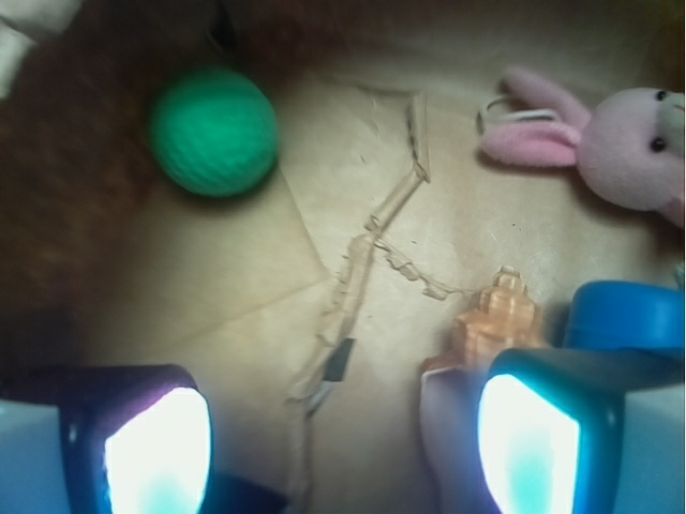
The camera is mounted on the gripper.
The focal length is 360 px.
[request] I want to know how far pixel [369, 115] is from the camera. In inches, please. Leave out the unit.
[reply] 5.2
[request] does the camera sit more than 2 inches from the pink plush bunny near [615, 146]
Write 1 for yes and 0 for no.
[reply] 1
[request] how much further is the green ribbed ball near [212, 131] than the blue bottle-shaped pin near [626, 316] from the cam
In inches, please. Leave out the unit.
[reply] 0.8
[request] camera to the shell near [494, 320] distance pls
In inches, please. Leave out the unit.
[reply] 3.4
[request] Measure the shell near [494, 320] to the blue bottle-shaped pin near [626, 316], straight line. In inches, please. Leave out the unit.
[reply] 1.2
